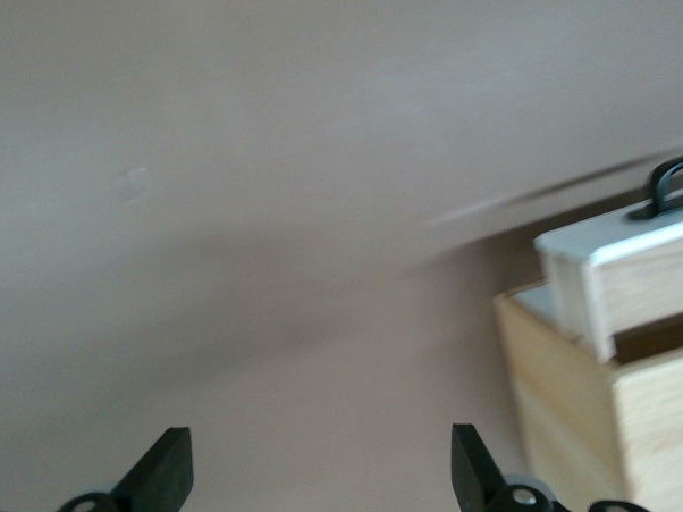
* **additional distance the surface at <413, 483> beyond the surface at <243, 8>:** 0.122 m.
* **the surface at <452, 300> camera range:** 0.484 m.
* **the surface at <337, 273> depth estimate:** 0.468 m.
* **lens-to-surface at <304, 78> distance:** 0.425 m.
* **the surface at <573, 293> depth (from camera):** 0.335 m.
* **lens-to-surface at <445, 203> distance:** 0.460 m.
